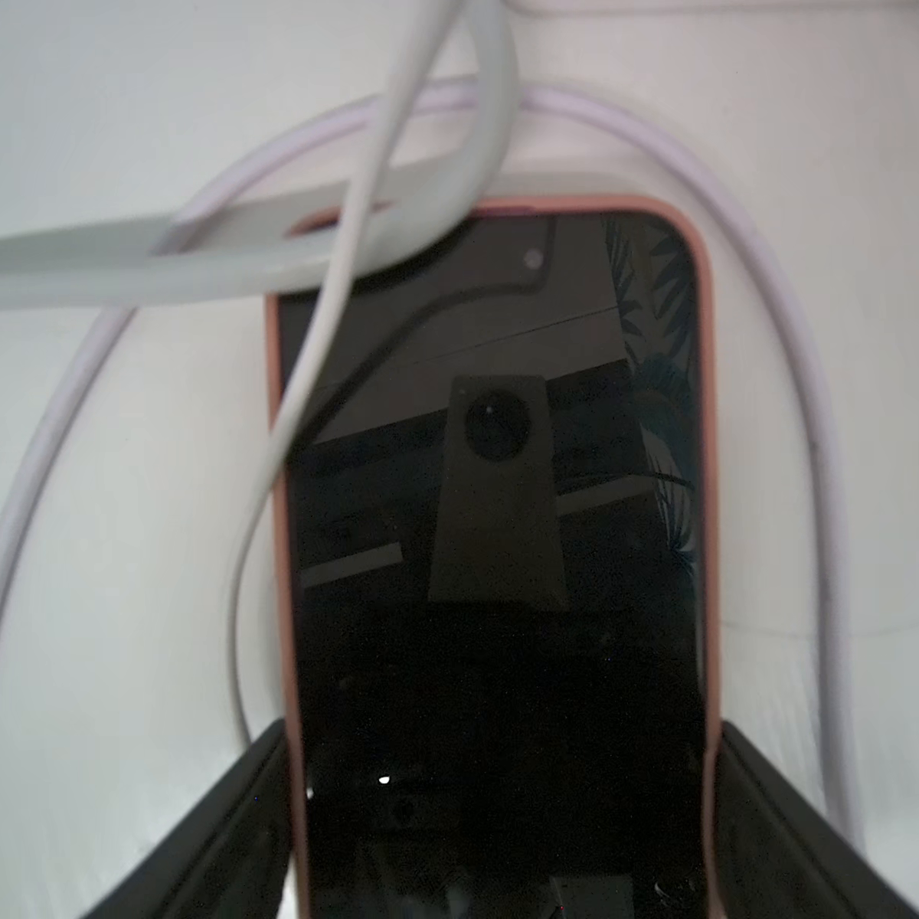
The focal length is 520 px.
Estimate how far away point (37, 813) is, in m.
0.104
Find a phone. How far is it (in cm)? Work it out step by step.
Location: (494, 518)
Endpoints: (275, 562), (713, 555)
Apparent span = √((713 - 275)² + (562 - 555)²) = 438 px
Physical span ≈ 7.1 cm
Distance from the camera = focal length × physical span / apparent span = 520 × 7.1 / 438 = 8.4 cm
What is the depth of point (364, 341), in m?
0.084
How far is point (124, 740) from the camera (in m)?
0.103
